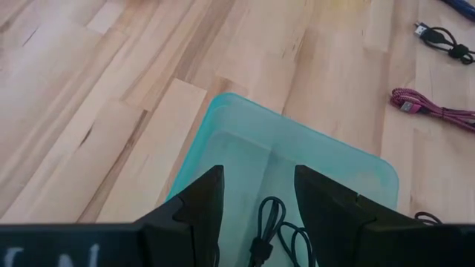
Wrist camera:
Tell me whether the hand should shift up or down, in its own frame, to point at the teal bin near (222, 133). down
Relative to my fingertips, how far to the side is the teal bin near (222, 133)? 3.0 centimetres to the left
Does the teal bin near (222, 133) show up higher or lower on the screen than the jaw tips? higher
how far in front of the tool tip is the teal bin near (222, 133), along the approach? 15.8 centimetres
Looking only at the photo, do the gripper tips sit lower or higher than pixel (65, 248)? higher
